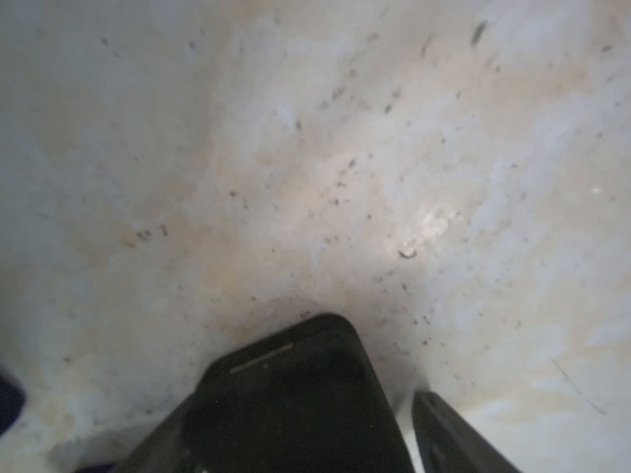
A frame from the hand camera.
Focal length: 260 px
Operator: The surface at 122,187 — depth in m? A rough figure will do. Reply in plain English.
Robot: It's about 0.07 metres away.
Operator: The surface at 184,123 — depth in m? A rough figure will do. Reply in plain English.
Robot: It's about 0.06 metres away.
Operator: The surface at 260,94 — depth in m? A rough figure will do. Reply in plain English.
Robot: It's about 0.06 metres away.
Operator: The surface at 139,217 — depth in m? A rough figure will do. Reply in plain English.
Robot: It's about 0.07 metres away.
Operator: The surface at 225,303 — depth in m? A rough figure will do. Reply in plain English.
Robot: It's about 0.08 metres away.
Operator: The surface at 488,287 — depth in m? A rough figure will do. Reply in plain English.
Robot: It's about 0.08 metres away.
Operator: What's the range from the camera to the surface at 445,447 in m? A rough figure will do. Reply in plain English.
Robot: 0.07 metres or so.
